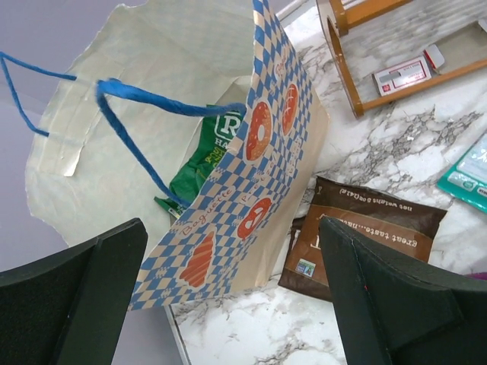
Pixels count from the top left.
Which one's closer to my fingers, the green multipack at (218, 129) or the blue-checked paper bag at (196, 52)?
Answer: blue-checked paper bag
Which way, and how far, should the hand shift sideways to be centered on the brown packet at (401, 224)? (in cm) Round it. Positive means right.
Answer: 20
